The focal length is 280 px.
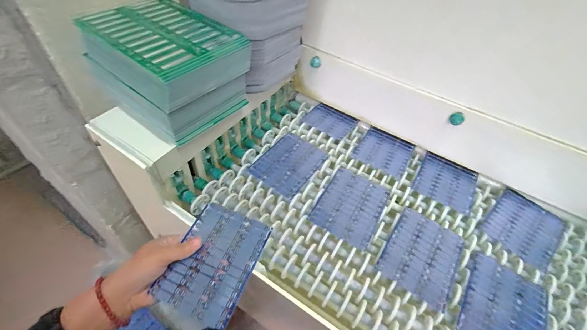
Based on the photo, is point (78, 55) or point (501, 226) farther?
point (78, 55)

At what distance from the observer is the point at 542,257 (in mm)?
484

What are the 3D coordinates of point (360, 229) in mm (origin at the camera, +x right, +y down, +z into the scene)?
(114, 109, 483)

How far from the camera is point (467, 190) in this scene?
56.2cm

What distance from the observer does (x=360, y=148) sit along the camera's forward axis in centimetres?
61.4

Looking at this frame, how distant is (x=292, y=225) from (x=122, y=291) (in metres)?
0.265

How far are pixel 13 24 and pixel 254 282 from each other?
76.1 centimetres

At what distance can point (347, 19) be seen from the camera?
0.565 metres

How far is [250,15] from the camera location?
1.460 feet

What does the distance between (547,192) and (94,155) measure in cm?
107.4

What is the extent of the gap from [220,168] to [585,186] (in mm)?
674

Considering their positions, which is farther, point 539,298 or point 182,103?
point 539,298

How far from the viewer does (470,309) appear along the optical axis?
1.356 feet

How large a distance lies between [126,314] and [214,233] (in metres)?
0.138

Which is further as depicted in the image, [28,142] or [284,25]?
[28,142]

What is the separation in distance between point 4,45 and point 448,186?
0.898 metres

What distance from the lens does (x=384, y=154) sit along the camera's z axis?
60.7 centimetres

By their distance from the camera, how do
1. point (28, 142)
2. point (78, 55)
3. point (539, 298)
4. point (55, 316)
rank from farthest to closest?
1. point (28, 142)
2. point (78, 55)
3. point (539, 298)
4. point (55, 316)

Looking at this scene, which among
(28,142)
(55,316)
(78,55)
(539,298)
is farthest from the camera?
(28,142)

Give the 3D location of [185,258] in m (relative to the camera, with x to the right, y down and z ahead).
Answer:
(-0.144, 0.124, 0.372)

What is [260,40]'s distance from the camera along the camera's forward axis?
0.473 metres

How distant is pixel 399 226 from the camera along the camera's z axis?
490 millimetres

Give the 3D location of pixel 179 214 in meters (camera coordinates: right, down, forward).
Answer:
(-0.198, 0.085, 0.486)
